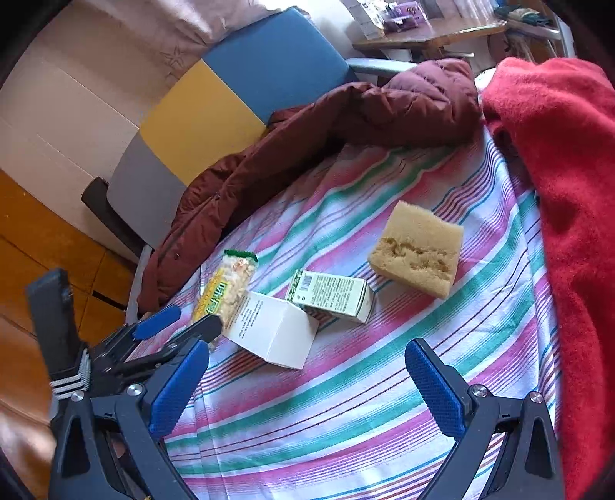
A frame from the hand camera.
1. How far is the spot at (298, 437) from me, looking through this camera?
17.0 centimeters
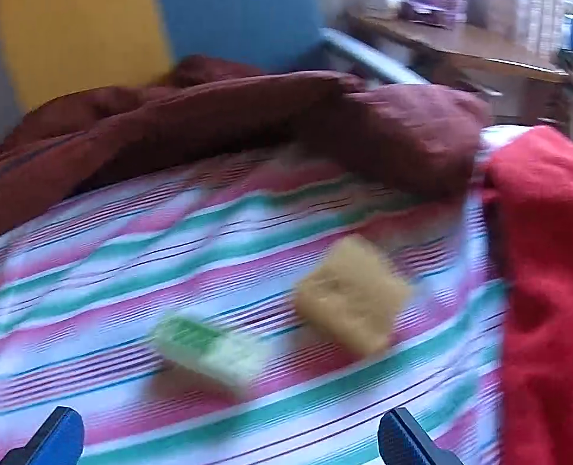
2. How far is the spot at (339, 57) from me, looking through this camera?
80.0 centimeters
